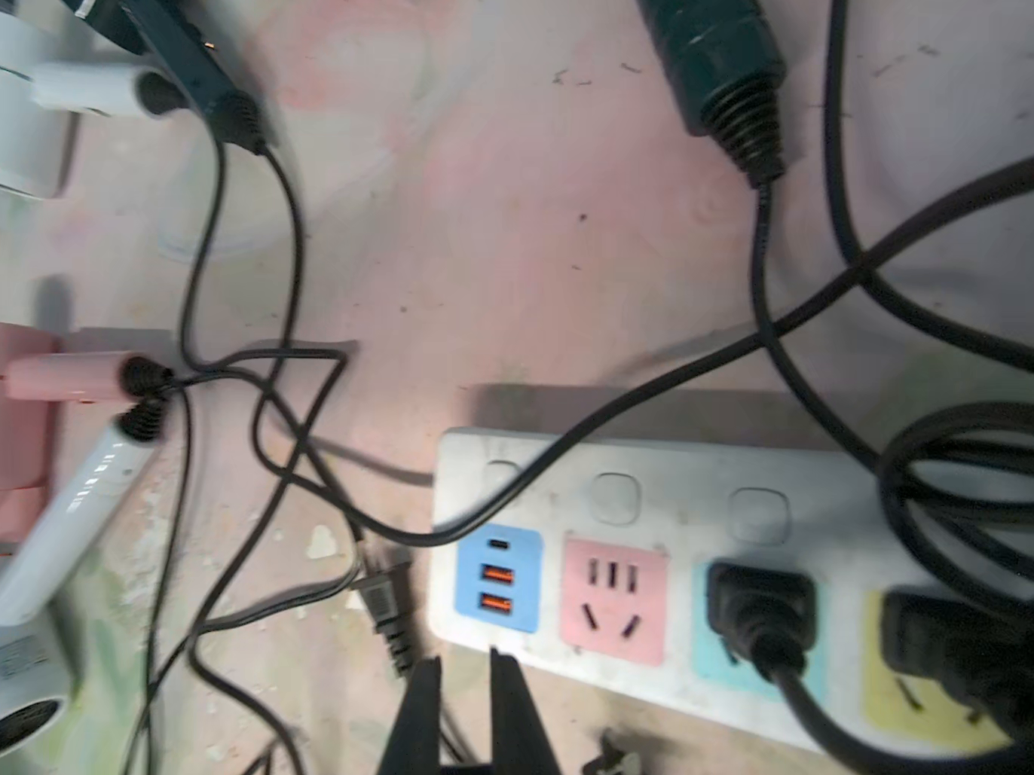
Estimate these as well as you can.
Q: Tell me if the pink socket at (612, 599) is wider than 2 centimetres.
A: Yes
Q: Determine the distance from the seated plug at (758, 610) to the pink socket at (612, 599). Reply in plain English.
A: That's roughly 4.8 centimetres.
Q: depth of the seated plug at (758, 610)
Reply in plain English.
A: The seated plug at (758, 610) sits about 13.2 centimetres away.
